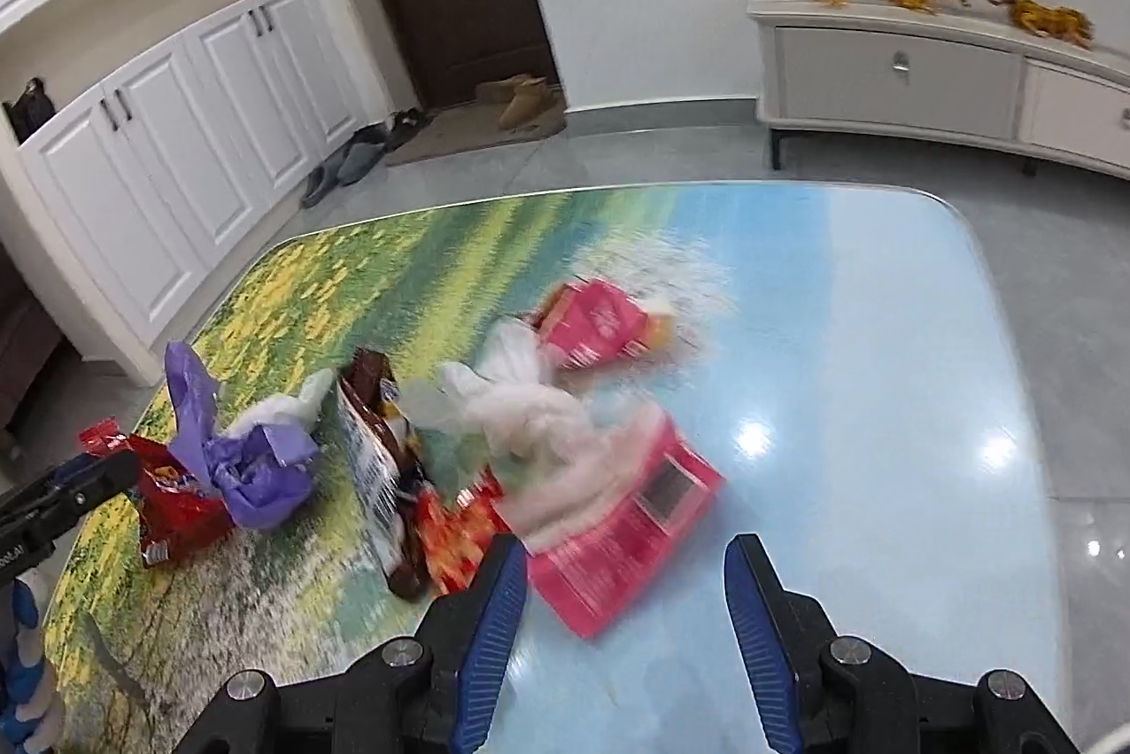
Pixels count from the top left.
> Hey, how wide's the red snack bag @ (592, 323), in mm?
Around 45 millimetres, I'd say.
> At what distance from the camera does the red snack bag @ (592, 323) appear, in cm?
Its depth is about 22 centimetres.
